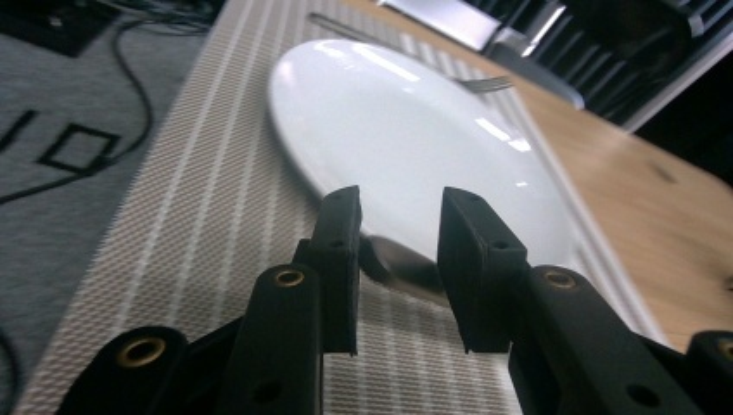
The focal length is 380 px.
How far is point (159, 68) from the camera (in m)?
1.067
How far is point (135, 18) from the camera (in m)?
1.164
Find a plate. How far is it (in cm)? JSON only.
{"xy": [386, 130], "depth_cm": 23.9}
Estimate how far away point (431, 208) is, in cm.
20.8
